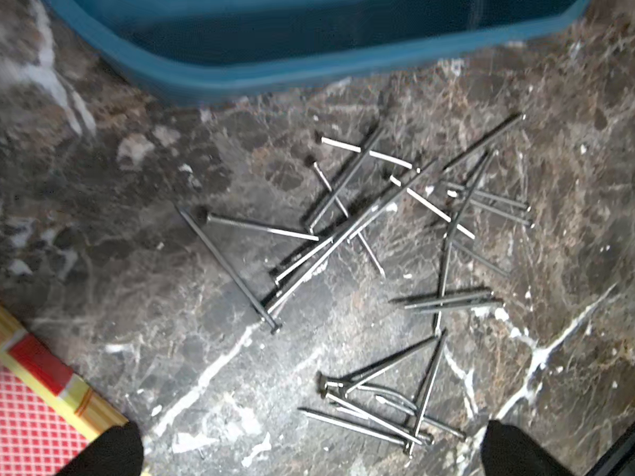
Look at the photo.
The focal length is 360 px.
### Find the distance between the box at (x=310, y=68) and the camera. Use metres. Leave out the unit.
0.117

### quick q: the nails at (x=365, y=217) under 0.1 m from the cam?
no

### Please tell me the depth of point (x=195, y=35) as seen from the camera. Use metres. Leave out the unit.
0.163

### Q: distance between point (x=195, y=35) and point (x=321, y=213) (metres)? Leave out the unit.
0.098

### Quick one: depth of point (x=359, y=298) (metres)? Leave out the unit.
0.204

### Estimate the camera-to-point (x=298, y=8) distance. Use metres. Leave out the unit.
0.181

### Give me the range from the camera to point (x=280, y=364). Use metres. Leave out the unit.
0.187

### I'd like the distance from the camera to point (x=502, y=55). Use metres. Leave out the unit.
0.240

